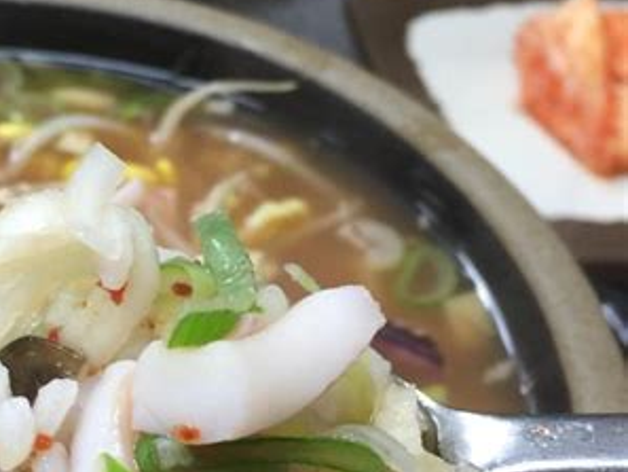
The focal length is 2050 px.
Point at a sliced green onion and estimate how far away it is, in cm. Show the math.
Position in the image: (252, 460)
Edges: (136, 460), (381, 460)
Apparent span = 381 - 136 = 245 px
True span: about 2.5 cm
Depth = focal length * true span / apparent span = 2050 * 2.5 / 245 = 20.9 cm
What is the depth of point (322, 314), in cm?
20.5
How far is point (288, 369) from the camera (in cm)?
20.3
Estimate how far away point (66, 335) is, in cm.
21.5
